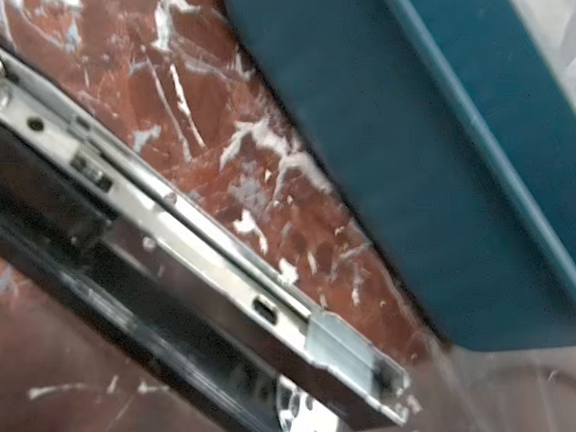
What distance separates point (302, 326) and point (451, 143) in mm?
91

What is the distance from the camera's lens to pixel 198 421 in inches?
5.19

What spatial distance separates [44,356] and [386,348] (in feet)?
0.490

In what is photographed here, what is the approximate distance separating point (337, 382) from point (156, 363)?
0.160ft

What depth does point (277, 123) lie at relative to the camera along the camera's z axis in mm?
213

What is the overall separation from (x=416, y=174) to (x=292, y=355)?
9.9 cm

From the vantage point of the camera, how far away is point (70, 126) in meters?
0.098

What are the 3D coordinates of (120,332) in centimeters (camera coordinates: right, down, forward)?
(-4.4, 2.9, 11.6)

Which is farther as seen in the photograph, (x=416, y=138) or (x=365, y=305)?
(x=365, y=305)

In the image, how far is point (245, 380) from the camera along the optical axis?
5.46 inches

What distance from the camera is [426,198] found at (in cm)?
20.3

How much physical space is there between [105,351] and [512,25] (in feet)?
0.942

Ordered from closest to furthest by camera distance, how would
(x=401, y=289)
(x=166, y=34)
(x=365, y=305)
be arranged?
(x=166, y=34), (x=365, y=305), (x=401, y=289)

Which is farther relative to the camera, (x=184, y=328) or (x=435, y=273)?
(x=435, y=273)

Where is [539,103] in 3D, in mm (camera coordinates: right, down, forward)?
(140, -61, 318)

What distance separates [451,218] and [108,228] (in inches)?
5.63

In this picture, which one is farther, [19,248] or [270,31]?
[270,31]

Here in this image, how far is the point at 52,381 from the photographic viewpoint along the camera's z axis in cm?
10.4

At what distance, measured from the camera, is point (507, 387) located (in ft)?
0.947

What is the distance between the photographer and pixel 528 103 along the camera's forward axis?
0.320 metres

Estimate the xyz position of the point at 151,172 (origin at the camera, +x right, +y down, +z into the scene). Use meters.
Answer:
(-0.034, -0.010, 0.111)

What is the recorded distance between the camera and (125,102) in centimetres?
15.1

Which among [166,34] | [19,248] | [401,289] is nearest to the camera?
[19,248]
